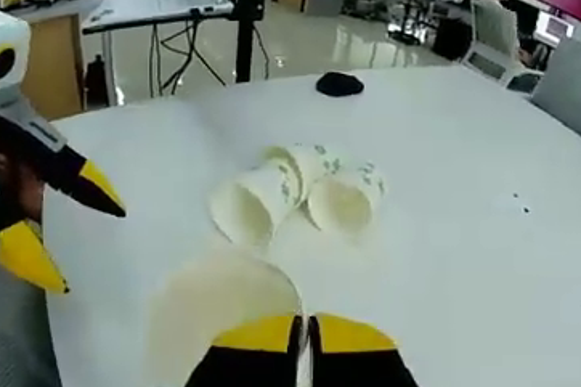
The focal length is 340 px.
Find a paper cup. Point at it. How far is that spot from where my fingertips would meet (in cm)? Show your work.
Where the fingertips would meet: pixel (330, 285), depth ≈ 12.8 cm
Paper cup: pixel (344, 199), depth ≈ 33.3 cm
Forward = object depth - fingertip depth = 33.3 - 12.8 = 20.5 cm
Right of the fingertips ≈ 3.0 cm
Down from the fingertips ≈ -0.3 cm
Total distance = sqrt(forward^2 + right^2 + down^2) = sqrt(20.5^2 + 3.0^2 + (-0.3)^2) = 20.7 cm
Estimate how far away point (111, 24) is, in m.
0.462
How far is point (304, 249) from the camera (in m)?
0.335
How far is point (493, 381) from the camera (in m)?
0.217
